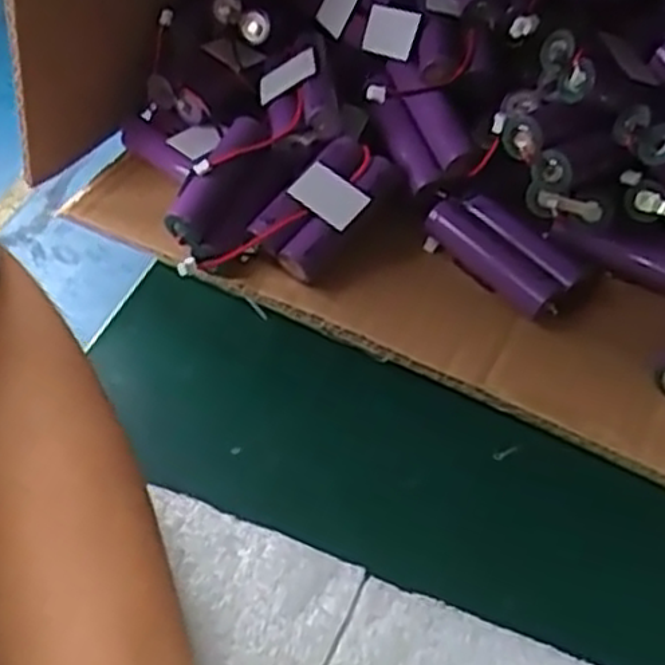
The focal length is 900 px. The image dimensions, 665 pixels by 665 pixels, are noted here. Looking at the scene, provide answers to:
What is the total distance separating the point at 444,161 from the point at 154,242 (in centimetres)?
13.3

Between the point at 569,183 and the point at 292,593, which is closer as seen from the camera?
the point at 292,593

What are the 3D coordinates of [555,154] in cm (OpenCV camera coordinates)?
(8.7, -7.0, 35.7)

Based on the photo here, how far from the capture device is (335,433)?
34.3cm

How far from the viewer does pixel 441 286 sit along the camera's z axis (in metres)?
0.392

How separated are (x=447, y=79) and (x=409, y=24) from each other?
0.105ft

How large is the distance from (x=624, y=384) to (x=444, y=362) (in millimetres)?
71

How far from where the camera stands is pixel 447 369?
36.4 cm

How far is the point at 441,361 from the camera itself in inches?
14.41

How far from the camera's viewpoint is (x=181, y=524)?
0.296m

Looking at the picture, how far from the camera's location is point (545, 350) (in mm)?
377

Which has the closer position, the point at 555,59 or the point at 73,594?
the point at 73,594

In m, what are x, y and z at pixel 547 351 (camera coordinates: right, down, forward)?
(0.089, 0.008, 0.377)

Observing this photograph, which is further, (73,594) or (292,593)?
(292,593)

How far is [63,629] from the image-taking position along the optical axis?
0.217 metres

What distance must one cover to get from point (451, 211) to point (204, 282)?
4.43 inches

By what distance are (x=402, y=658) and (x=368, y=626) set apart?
1.4cm

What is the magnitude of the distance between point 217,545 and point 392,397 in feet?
0.330

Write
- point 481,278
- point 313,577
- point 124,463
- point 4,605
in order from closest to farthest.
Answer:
point 4,605
point 124,463
point 313,577
point 481,278

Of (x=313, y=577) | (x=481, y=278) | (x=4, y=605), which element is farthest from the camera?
(x=481, y=278)

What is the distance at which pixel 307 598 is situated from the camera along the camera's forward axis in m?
0.285

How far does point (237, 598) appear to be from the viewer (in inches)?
11.09

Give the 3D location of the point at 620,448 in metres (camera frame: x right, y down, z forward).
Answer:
(0.108, 0.044, 0.347)
